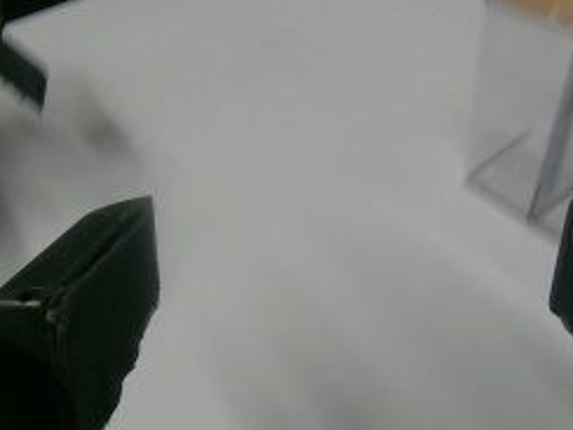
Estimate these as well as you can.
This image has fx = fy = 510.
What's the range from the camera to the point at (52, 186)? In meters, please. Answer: 0.318 meters
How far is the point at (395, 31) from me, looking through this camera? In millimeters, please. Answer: 385 millimeters
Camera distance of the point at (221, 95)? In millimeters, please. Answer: 360 millimeters
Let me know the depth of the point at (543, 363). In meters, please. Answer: 0.200 meters
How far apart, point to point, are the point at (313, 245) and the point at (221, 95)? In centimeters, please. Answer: 15.4 centimeters
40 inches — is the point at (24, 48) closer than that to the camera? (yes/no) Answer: yes
